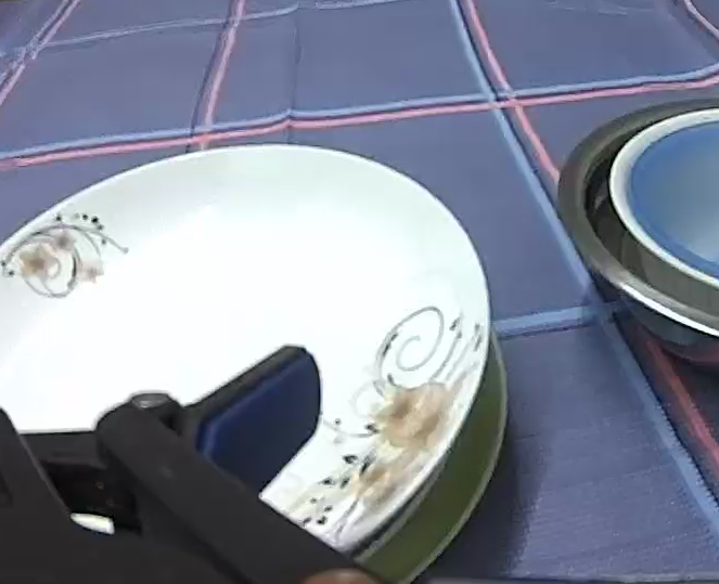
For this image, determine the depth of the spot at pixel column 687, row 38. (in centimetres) I'd estimate 43.5 centimetres.
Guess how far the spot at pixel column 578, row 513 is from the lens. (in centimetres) The spot at pixel column 578, row 513 sits about 20.7 centimetres away.
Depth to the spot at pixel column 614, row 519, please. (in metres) Depth: 0.204 metres.
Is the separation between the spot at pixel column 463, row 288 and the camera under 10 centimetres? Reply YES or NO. NO.
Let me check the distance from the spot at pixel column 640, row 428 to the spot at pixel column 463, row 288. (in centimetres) My estimate is 6.8 centimetres.
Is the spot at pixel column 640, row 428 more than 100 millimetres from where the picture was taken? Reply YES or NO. YES.
